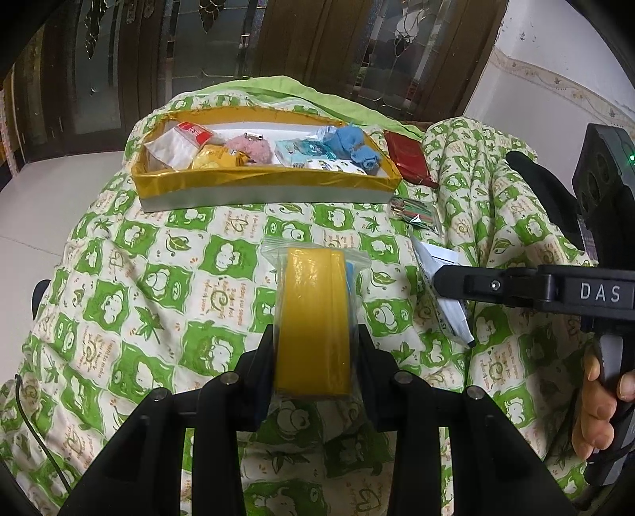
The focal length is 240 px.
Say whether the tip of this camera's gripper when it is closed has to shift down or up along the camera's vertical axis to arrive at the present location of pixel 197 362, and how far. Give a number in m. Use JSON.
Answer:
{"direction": "down", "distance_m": 0.028}

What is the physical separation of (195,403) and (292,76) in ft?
3.821

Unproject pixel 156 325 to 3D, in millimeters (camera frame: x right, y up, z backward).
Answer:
(-105, -38, -132)

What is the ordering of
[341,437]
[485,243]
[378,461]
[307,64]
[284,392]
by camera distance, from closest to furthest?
1. [284,392]
2. [378,461]
3. [341,437]
4. [485,243]
5. [307,64]

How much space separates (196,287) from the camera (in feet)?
0.551

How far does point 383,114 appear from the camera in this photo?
96.2 cm

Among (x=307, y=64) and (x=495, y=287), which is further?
(x=307, y=64)

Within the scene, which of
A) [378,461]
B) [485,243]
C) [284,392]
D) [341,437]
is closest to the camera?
[284,392]

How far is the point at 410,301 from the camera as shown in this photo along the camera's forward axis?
211 millimetres

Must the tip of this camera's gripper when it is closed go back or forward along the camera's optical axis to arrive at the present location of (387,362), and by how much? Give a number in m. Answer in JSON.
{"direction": "back", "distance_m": 0.044}

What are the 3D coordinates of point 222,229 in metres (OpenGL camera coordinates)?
(-0.084, 0.034, -0.206)

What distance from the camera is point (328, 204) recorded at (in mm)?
268

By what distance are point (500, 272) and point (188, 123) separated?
32.8 centimetres

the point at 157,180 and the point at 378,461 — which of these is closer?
the point at 378,461

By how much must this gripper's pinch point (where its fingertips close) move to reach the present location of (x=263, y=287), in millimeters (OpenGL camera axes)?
(-41, 19, -54)

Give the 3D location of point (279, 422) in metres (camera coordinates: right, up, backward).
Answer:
(-0.022, -0.095, -0.126)

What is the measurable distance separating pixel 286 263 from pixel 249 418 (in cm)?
8.2

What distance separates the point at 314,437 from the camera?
0.124 metres

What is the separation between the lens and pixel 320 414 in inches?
5.37

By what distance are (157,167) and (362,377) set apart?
27.1cm

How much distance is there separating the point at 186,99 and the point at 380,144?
365mm

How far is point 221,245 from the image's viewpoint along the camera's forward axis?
19.5cm

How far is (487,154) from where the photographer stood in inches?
13.86

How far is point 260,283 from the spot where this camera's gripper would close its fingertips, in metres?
0.074

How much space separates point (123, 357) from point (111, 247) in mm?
95

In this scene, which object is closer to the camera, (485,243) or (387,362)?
(387,362)

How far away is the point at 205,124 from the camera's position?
0.971 feet
